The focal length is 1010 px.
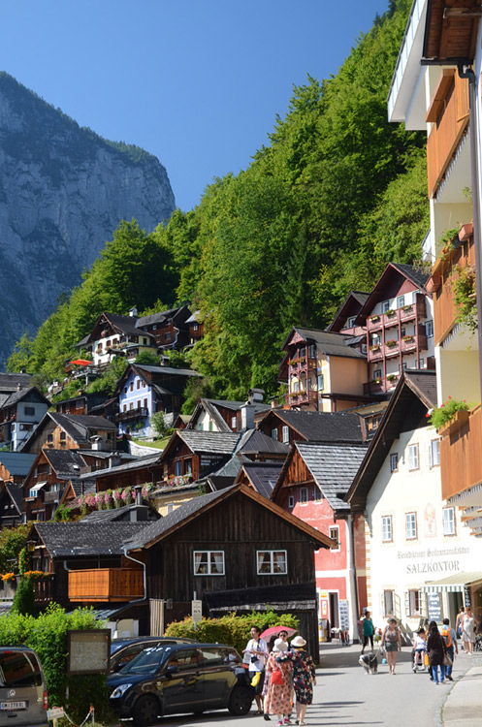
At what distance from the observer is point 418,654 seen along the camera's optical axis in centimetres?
2998

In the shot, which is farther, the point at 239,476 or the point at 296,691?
the point at 239,476

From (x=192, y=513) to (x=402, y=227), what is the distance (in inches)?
1839

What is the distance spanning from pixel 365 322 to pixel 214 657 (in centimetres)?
5594

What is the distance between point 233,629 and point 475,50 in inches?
853

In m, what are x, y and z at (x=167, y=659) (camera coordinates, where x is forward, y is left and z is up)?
(23.05, 1.68, -6.76)

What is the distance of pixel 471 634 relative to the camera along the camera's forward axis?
33.2 metres

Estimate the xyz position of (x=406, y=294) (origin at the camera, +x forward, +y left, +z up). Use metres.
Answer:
(73.38, -12.04, 5.03)

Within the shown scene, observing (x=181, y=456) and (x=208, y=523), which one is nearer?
(x=208, y=523)

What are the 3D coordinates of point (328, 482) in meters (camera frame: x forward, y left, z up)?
(46.31, -4.00, -5.44)

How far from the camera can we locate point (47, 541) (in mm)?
44656

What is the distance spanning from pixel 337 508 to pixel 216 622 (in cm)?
1298

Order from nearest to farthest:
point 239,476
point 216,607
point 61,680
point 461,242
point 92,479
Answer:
point 461,242 → point 61,680 → point 216,607 → point 239,476 → point 92,479

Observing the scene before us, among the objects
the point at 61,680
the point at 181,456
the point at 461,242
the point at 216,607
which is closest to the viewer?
the point at 461,242

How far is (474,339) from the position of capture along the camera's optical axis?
19672 millimetres

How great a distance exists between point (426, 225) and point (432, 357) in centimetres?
1212

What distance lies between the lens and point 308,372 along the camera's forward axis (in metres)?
79.1

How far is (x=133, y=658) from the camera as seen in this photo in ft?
83.9

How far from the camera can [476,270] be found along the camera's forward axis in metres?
15.7

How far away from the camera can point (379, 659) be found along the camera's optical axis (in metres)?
35.3

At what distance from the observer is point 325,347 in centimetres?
7706

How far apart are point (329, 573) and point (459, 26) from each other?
3403 centimetres

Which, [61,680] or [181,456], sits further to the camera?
[181,456]
